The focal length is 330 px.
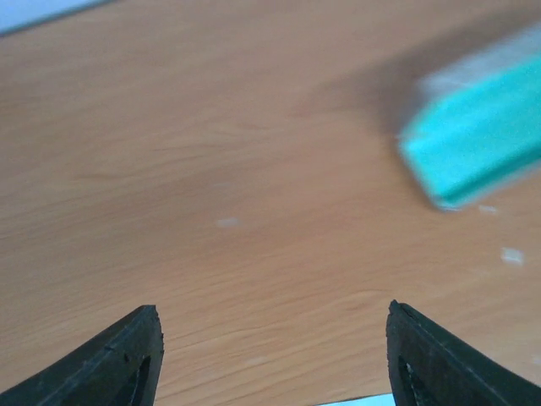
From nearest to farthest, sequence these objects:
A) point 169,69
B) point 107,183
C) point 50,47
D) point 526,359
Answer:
1. point 526,359
2. point 107,183
3. point 169,69
4. point 50,47

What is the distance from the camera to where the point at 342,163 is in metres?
0.28

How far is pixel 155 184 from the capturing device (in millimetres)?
291

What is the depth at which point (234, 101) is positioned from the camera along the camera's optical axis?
307 millimetres

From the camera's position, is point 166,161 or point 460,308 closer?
point 460,308

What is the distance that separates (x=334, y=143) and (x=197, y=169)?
0.398ft

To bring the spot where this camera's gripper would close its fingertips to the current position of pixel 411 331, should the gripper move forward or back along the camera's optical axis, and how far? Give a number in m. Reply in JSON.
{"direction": "back", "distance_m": 0.018}

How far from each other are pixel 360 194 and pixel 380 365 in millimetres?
127

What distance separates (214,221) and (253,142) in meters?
0.08

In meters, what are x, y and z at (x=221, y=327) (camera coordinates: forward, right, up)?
(0.250, -0.035, -0.094)

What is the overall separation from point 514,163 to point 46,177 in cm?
40.4

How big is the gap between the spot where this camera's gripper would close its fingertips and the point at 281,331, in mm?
161

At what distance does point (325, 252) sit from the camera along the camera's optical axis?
259 millimetres

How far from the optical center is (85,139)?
31.3cm

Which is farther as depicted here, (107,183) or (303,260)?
(107,183)

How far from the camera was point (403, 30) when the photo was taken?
0.31 meters

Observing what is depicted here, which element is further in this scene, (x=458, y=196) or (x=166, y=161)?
(x=166, y=161)

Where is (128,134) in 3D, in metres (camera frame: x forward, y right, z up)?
(0.309, -0.131, 0.065)

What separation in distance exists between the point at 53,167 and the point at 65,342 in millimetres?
158

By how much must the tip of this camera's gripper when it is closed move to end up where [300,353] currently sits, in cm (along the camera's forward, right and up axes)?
(14.4, 2.2, -7.4)

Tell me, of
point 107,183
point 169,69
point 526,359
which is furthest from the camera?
point 169,69

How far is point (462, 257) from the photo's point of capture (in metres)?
0.25

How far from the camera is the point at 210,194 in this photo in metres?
0.28

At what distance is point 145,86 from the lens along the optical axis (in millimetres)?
323

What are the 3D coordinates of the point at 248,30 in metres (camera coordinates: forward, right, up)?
(0.330, -0.019, 0.175)

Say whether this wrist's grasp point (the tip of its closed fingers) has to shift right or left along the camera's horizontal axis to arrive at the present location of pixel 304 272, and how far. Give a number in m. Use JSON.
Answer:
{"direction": "right", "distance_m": 0.027}

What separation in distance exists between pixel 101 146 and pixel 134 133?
33 mm
